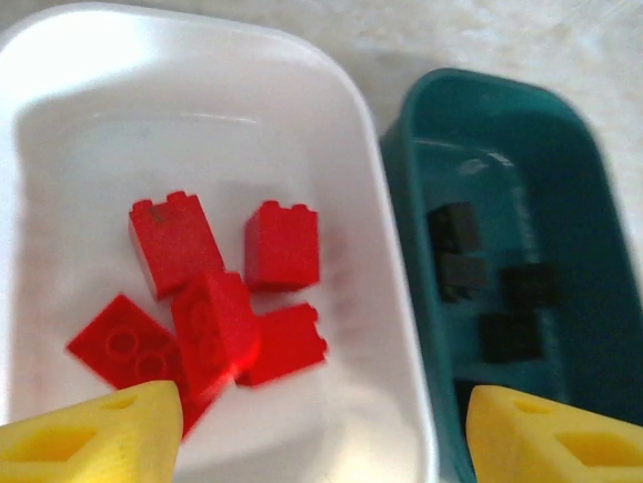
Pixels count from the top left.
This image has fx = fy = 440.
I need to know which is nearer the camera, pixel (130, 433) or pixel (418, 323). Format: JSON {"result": "pixel (130, 433)"}
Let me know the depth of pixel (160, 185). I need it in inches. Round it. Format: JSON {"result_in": 9}
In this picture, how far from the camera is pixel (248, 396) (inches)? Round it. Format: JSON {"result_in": 9}
